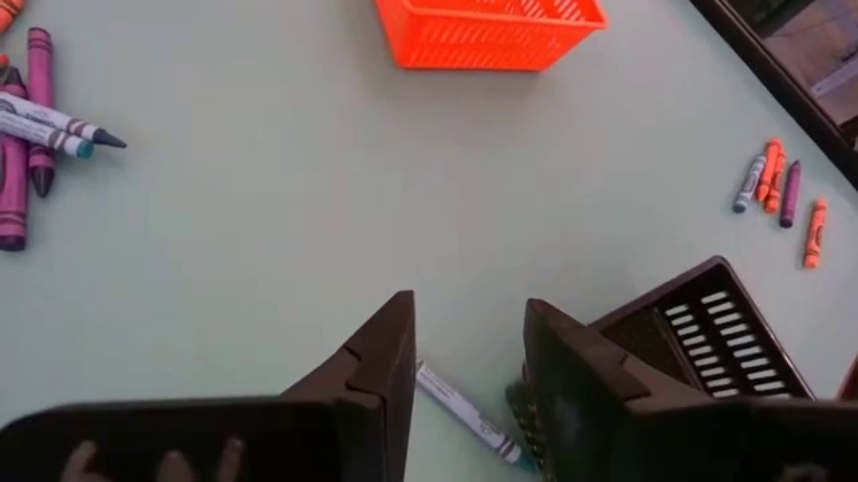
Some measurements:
To pan the camera from the pink-purple crayon at <40, 46> toward the orange crayon at <821, 206>, which way should it not turn, right or left?
left
To set a sponge in the opposite half of the image from the pink-purple crayon at <40, 46>, should the robot put it in the left or right half?
right
Pulled directly away from the camera, would the orange crayon at <821, 206> lead the way ahead of the pink-purple crayon at <40, 46>?
yes
If I pad the canvas so the orange crayon at <821, 206> ends up centred, which side needs no padding, left or right?
left
If rows were numbered upward starting from the bottom edge, which of the pink-purple crayon at <40, 46> or the orange crayon at <821, 206> would be in a higher-numbered row?
the pink-purple crayon
